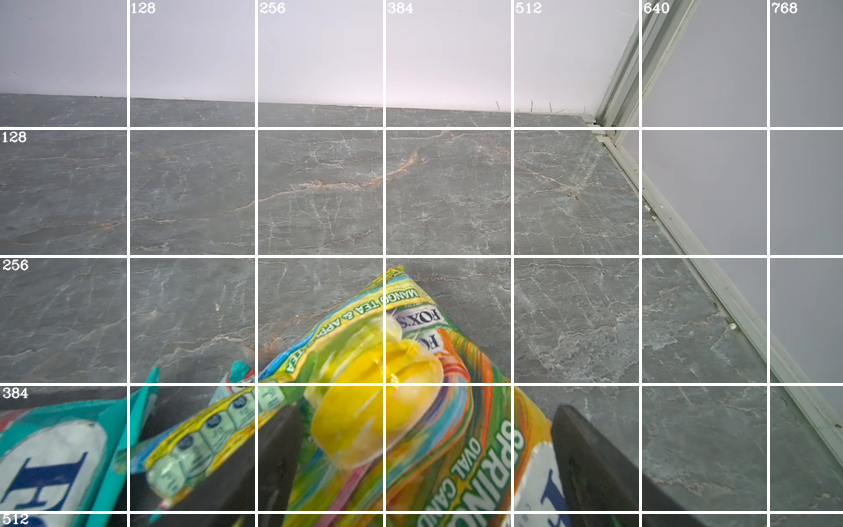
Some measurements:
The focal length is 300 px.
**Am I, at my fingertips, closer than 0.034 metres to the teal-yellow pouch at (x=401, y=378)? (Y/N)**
Y

